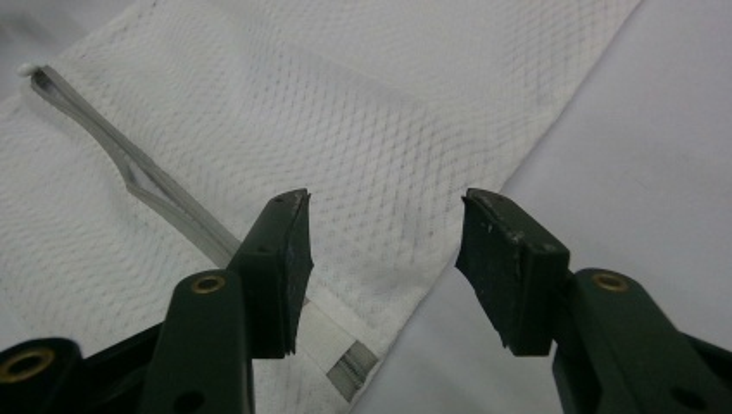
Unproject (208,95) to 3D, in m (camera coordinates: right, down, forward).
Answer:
(-0.092, -0.066, 0.219)

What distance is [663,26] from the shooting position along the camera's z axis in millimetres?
192

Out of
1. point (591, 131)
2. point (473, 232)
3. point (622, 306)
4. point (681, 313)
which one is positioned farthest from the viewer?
point (591, 131)

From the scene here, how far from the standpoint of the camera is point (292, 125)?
0.203 metres

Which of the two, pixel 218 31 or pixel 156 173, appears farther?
pixel 218 31

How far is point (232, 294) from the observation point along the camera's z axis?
0.225ft

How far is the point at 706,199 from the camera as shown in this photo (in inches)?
5.85

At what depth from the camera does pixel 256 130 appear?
204 mm

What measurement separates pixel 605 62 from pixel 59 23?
1.233 feet

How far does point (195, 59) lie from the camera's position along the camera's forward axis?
236mm

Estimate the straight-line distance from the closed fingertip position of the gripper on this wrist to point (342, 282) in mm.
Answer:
53

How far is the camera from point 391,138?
0.184 meters

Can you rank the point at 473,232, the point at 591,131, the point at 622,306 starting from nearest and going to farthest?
the point at 622,306
the point at 473,232
the point at 591,131

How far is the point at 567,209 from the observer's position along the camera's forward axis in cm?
15.6

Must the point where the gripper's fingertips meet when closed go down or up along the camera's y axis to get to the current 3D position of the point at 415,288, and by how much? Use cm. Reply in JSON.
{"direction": "down", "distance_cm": 2.4}

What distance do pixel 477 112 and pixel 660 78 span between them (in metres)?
0.088

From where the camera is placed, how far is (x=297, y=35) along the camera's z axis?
226mm

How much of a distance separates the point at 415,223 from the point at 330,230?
0.038 meters

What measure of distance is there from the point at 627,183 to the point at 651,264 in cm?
3.6

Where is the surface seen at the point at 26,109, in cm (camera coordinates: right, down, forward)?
(-22.1, -6.5, 24.4)

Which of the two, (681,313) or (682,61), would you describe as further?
(682,61)

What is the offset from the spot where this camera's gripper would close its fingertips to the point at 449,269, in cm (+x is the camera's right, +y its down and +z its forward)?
(2.6, 1.7, 4.0)

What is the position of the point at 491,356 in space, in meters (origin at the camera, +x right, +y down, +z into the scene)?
(0.046, 0.054, 0.136)

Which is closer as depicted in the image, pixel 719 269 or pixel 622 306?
pixel 622 306

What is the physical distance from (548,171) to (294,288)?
13.2 centimetres

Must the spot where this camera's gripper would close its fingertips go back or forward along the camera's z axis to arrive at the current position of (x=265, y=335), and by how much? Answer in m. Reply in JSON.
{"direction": "back", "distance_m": 0.035}

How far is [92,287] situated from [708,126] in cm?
28.9
